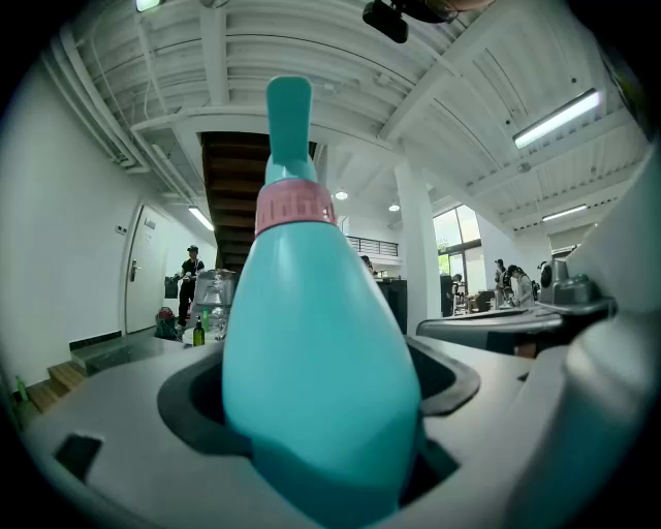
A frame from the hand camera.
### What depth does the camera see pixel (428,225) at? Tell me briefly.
The depth is 1.34 m.

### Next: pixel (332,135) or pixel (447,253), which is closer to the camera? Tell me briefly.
Pretty sure it's pixel (332,135).

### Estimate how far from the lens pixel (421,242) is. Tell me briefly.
The camera is 1.29 m from pixel (421,242).

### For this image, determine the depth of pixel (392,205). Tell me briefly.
Depth: 7.05 m.

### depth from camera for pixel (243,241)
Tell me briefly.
Maybe 2.28 m.

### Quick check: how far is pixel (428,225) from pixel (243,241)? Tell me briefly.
It comes to 2.51 m.

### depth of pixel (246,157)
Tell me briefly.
Somewhere near 1.52 m.

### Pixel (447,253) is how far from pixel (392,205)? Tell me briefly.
~3.44 m

